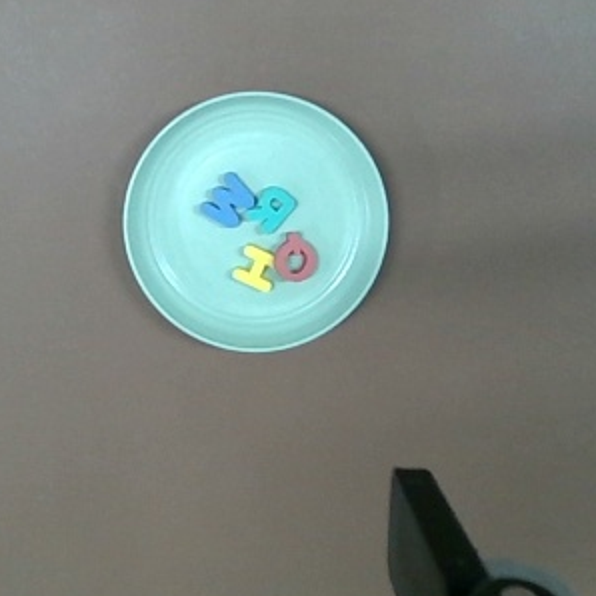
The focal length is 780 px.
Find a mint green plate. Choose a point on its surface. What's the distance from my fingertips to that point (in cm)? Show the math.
Where the fingertips would meet: pixel (163, 507), depth ≈ 16.4 cm
Mint green plate: pixel (267, 137), depth ≈ 59.6 cm
Forward = object depth - fingertip depth = 59.6 - 16.4 = 43.2 cm
Right of the fingertips ≈ 5.2 cm
Down from the fingertips ≈ -12.2 cm
Straight-line distance = √(forward² + right² + down²) = √(43.2² + 5.2² + (-12.2)²) = 45.2 cm
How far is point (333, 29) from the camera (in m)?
0.59
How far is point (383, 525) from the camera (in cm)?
64.8
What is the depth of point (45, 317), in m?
0.63
